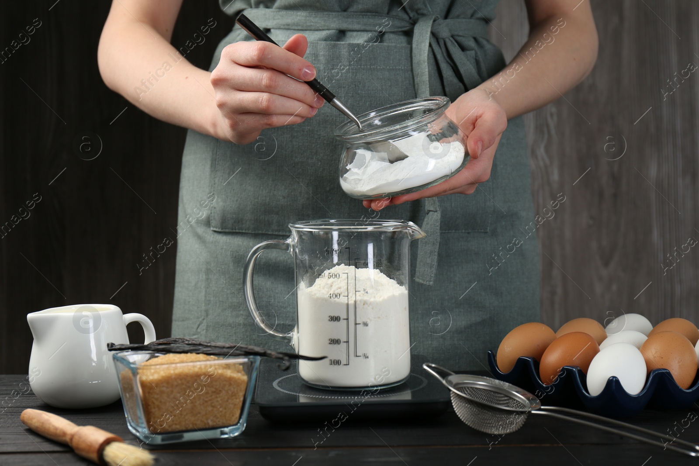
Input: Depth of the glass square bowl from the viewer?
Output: approx. 0.70 m
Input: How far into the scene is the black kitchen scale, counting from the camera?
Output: approx. 0.73 m
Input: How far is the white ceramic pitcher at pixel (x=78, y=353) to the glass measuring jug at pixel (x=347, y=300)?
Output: approx. 0.24 m
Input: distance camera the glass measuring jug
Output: approx. 0.76 m
